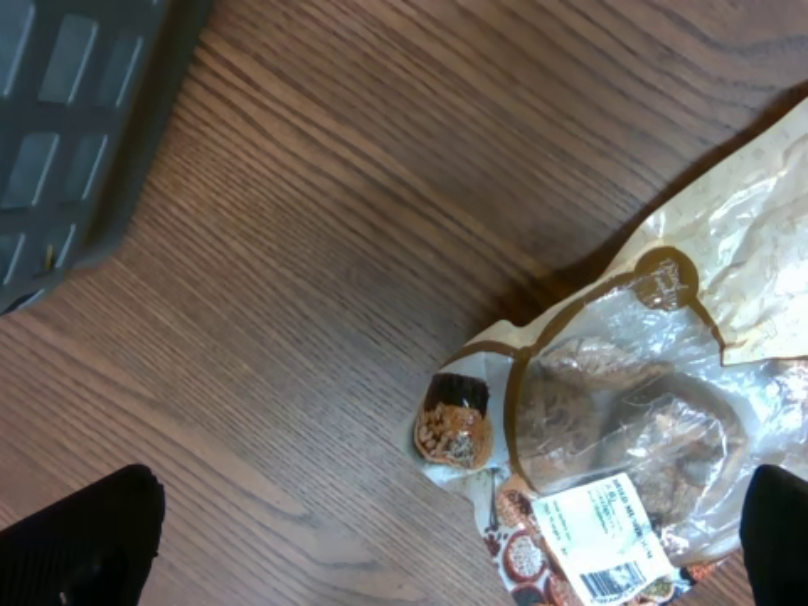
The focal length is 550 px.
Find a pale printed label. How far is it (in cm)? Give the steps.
Location: (603, 544)
Edges: (559, 561), (647, 518)
Apparent size = sqrt((647 - 559)^2 + (561 - 518)^2) = 98 px
Actual size: about 3.8 cm
Distance = focal length * actual size / apparent size = 550 * 3.8 / 98 = 21.3 cm
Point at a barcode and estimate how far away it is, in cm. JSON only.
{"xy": [618, 578], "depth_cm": 20.8}
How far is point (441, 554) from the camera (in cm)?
25.5
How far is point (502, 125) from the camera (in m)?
0.21
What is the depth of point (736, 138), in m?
0.20
